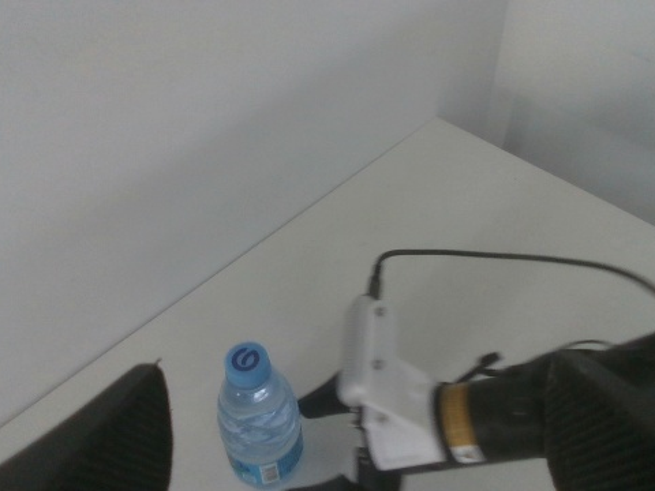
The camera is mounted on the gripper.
the bottle depth estimate (cm): 44.6
left or right the bottle: left
